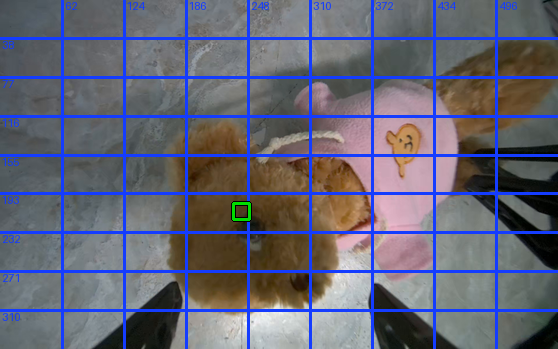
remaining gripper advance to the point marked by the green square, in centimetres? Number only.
3.5
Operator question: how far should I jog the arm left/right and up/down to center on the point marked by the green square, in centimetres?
1.8 left, then 1.9 up
